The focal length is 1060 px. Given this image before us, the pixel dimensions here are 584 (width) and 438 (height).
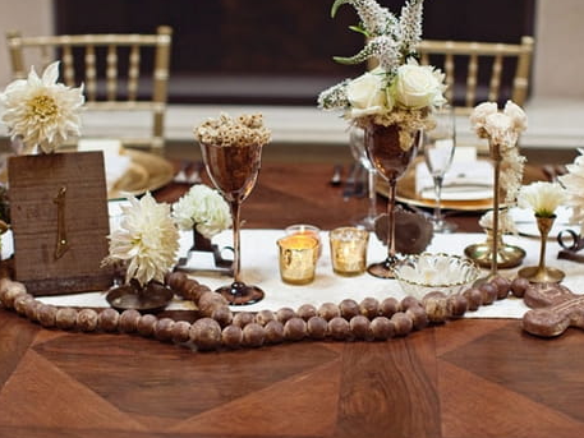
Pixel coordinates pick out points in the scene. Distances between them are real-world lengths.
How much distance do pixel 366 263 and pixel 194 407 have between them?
1.74ft

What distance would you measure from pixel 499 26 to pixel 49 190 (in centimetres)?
336

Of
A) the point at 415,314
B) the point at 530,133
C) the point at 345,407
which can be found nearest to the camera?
the point at 345,407

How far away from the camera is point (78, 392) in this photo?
1.31 m

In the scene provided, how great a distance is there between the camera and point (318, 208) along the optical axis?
6.79ft

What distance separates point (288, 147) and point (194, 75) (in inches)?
30.2

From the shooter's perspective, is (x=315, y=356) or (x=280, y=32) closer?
(x=315, y=356)

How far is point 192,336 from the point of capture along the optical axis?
143cm

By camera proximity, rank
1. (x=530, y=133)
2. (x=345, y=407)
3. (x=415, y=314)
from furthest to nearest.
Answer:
1. (x=530, y=133)
2. (x=415, y=314)
3. (x=345, y=407)

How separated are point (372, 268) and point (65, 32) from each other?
3480 mm

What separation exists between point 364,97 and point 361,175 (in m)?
0.71

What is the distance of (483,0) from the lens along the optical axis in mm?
4634

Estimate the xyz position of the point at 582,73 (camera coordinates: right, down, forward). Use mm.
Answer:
(1262, -634, 4601)

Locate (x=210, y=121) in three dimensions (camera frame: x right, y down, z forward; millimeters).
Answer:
(-119, -142, 1555)

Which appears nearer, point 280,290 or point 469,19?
point 280,290

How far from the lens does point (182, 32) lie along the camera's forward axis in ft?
16.2

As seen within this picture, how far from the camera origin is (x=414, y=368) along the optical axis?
4.47 feet

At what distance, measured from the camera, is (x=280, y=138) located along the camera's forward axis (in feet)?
14.8

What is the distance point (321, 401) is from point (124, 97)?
358 centimetres

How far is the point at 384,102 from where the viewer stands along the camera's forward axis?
1575 millimetres

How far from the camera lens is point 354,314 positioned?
150cm

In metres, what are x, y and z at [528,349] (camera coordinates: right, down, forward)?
(0.32, 0.17, 1.42)

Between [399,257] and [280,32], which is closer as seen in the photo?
[399,257]
